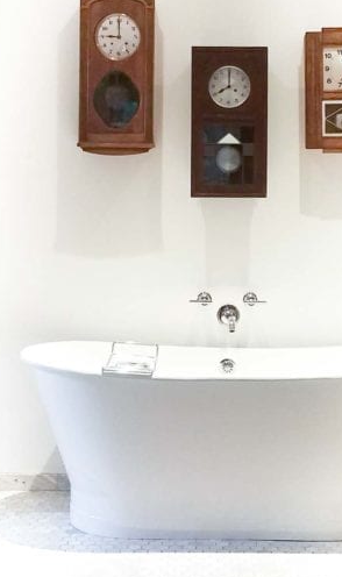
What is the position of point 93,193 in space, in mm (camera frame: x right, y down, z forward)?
(-359, -444, 3972)

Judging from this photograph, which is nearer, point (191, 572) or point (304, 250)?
point (191, 572)

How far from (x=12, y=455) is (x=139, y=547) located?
0.95 metres

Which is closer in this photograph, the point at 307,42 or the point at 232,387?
the point at 232,387

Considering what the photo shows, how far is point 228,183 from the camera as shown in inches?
148

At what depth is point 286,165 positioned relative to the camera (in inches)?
153

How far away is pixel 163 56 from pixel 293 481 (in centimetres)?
199

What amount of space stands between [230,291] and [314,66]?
1.09 metres

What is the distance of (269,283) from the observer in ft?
12.8

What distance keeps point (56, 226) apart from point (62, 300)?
35cm

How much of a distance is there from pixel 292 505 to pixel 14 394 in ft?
4.76

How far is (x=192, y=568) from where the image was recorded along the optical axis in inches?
124

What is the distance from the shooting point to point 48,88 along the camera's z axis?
3988 mm

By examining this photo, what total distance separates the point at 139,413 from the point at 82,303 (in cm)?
96

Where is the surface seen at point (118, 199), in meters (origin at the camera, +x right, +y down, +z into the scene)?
(-0.25, -0.42, 3.96)

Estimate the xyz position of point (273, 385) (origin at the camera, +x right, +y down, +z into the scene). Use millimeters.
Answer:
(377, 354, 3086)

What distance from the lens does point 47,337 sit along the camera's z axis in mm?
4037

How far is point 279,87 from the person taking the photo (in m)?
3.86

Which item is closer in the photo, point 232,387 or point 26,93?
point 232,387

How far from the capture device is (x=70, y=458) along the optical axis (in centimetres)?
345

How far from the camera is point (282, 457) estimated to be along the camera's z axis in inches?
127
